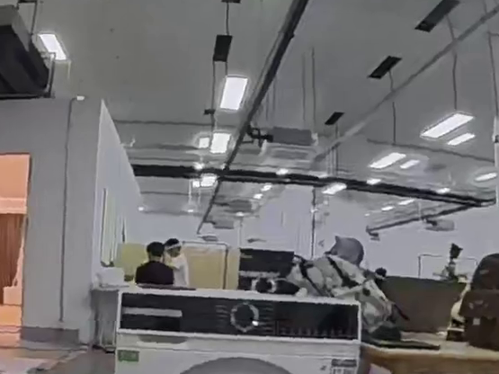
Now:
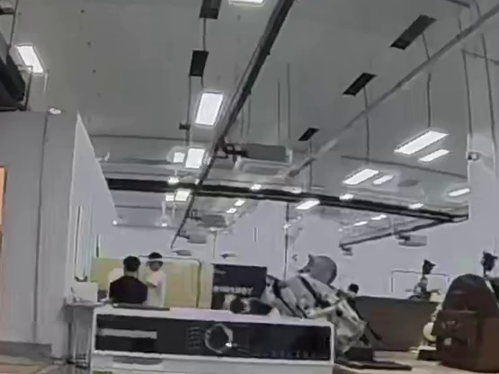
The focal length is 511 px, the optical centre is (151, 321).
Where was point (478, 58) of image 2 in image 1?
out of view
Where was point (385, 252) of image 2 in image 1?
[412, 236]
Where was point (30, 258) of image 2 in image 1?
[56, 244]
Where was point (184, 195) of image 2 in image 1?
[210, 180]
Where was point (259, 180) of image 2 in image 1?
[285, 164]
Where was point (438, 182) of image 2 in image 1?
[465, 166]
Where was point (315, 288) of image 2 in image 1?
[342, 267]
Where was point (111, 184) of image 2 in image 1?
[137, 170]
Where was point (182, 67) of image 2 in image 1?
[205, 52]
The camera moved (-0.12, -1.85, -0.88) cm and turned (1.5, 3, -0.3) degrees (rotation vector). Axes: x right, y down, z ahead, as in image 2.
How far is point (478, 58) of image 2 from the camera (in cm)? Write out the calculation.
Same point in image 1: out of view, so can't triangulate
Depth ≈ 533.4 cm
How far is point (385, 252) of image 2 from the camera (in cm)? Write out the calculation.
Same point in image 1: (412, 236)
Lens distortion: too large to triangulate
Depth ≈ 736.9 cm
